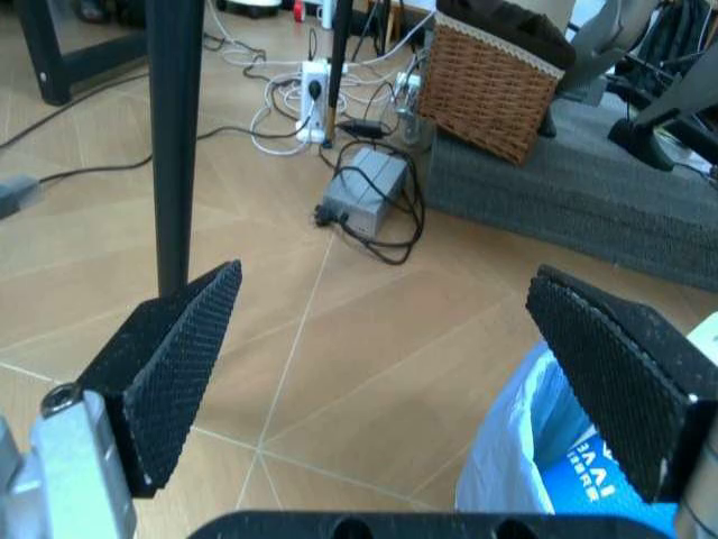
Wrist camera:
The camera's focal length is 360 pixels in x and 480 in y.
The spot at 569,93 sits 132.9 cm from the camera.
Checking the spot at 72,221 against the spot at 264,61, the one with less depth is the spot at 72,221.
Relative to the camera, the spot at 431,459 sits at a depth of 48.1 cm.
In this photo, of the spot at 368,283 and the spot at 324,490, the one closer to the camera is the spot at 324,490.
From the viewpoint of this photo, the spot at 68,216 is 71.1 cm away.
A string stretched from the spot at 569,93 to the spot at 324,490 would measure 139.4 cm.
